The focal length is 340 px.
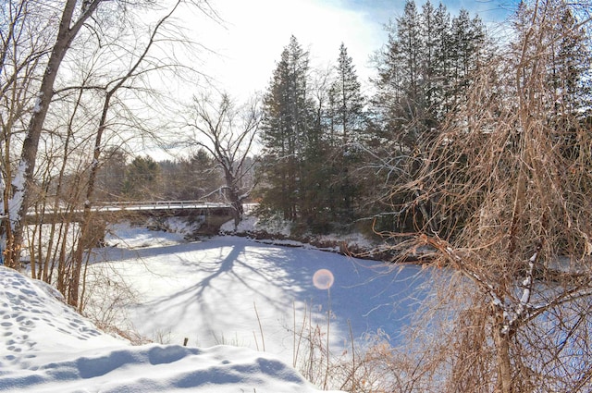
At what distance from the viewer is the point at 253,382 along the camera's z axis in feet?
6.06

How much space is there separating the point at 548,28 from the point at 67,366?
312 centimetres

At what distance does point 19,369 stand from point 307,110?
19924 millimetres

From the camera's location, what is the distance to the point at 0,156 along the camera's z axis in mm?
4820

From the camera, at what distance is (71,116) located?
586 centimetres

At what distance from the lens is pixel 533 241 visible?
1.86 metres

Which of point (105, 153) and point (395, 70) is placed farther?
point (395, 70)

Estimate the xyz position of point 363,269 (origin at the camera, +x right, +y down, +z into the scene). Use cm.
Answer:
(246, 264, 1225)

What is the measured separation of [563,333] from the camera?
187 cm

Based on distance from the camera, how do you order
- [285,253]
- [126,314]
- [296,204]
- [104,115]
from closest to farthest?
[104,115] < [126,314] < [285,253] < [296,204]

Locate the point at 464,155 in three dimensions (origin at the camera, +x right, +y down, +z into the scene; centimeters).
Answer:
(117, -28, 234)

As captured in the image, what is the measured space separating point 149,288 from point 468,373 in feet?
31.9

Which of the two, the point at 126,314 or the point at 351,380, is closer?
the point at 351,380

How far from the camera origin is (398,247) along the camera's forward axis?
6.70 feet

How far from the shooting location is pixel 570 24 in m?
1.77

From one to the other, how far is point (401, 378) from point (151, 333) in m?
5.38

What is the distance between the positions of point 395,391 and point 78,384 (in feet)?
7.30

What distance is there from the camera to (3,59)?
515 centimetres

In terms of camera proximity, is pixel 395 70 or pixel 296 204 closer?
pixel 395 70

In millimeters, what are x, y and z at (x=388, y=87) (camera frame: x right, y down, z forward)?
(3624, -4298, 13352)

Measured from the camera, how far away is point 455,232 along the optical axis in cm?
250

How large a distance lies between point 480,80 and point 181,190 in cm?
3030

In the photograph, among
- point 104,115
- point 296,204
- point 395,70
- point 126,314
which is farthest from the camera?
point 296,204
